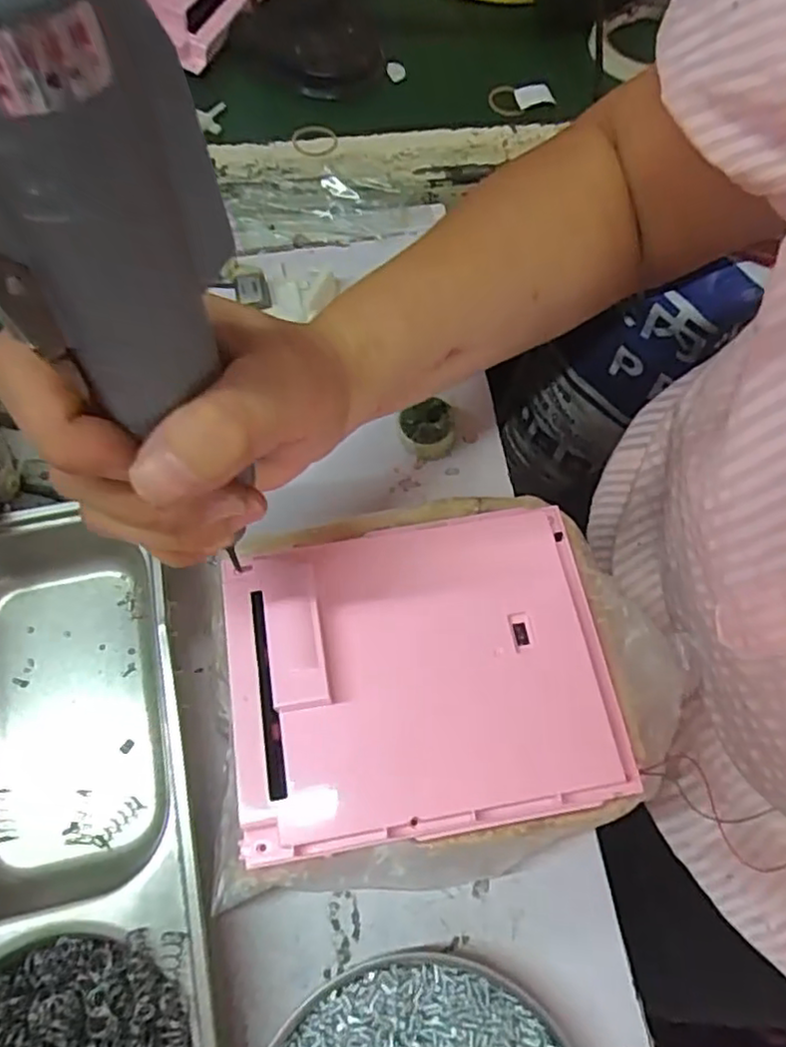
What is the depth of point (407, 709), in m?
0.266
